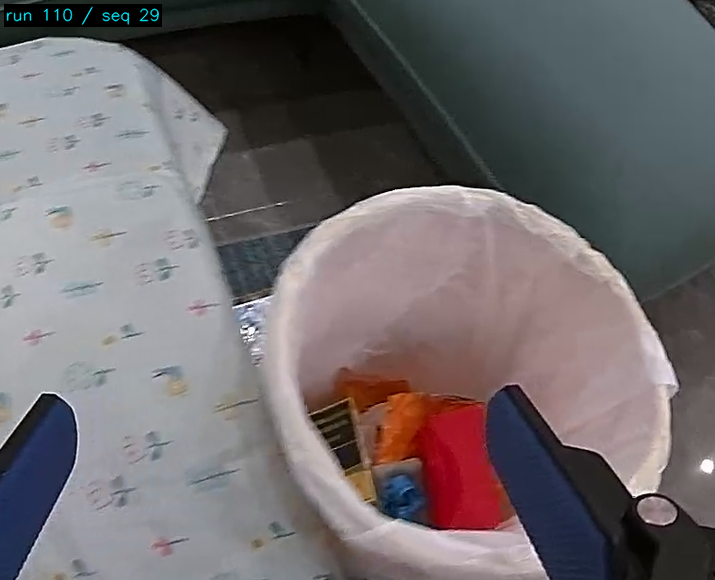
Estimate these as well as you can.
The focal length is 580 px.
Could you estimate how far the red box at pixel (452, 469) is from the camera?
About 39.9 cm.
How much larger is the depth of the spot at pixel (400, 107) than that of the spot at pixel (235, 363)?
I'd say 57.2 cm.
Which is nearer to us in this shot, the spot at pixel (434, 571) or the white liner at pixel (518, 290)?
The spot at pixel (434, 571) is closer.
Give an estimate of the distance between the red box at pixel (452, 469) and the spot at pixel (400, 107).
It's about 63.1 cm.
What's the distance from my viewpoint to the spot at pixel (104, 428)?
Estimated at 26.9 cm.
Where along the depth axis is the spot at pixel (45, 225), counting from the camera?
It's about 32.7 cm away.
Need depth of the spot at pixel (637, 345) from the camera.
The spot at pixel (637, 345) sits about 34.9 cm away.
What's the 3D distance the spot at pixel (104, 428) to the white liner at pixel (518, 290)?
Best guess: 30.1 cm.
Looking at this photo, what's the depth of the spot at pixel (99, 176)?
Looks like 35.6 cm.
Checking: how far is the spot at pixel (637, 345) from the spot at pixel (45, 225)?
About 38.9 cm apart.
